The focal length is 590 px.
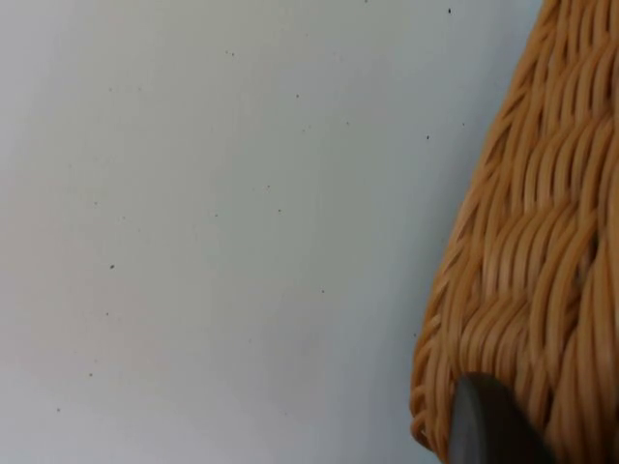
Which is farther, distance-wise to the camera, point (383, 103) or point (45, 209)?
point (383, 103)

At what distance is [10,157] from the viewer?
0.563 feet

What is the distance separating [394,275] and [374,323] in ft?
0.081

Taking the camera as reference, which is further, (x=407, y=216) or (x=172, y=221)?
(x=407, y=216)

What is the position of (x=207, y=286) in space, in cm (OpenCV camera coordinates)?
(-3.7, 1.5, 20.8)

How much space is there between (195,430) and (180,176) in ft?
0.284

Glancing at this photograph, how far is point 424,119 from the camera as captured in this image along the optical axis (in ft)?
0.943

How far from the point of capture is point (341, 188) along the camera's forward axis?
0.250m

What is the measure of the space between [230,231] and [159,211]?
28 millimetres

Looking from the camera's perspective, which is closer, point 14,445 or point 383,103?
point 14,445

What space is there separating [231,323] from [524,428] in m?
0.134

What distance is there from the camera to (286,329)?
228 millimetres

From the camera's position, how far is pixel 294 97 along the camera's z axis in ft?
0.778

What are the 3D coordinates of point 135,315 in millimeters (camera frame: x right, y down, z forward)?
(-57, 23, 191)

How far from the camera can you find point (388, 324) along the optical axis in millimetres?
263

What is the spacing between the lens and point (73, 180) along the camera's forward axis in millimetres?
182

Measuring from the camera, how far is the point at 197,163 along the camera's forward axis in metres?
0.208
